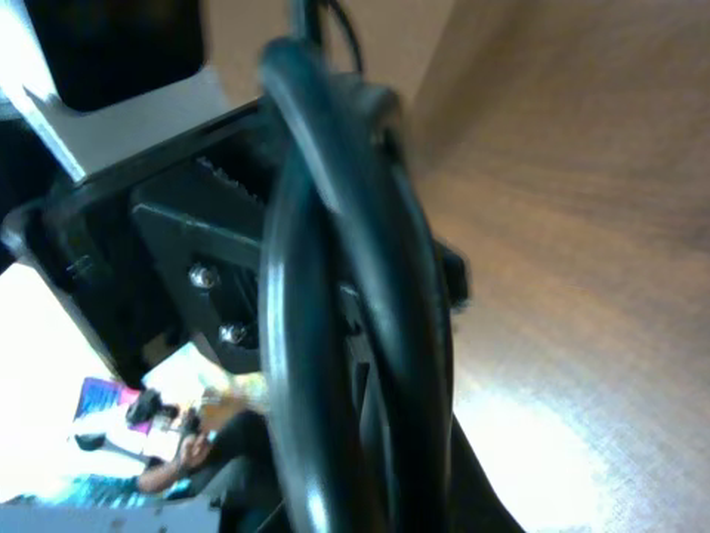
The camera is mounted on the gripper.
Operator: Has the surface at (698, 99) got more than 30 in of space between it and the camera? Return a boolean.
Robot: False
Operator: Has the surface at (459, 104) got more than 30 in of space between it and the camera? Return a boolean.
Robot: False
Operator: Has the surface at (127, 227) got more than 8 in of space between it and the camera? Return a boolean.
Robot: False
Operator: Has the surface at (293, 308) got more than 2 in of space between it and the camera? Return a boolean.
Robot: True
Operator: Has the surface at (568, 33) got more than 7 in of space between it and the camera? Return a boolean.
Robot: True
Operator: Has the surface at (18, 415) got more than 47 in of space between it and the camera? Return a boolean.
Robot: True
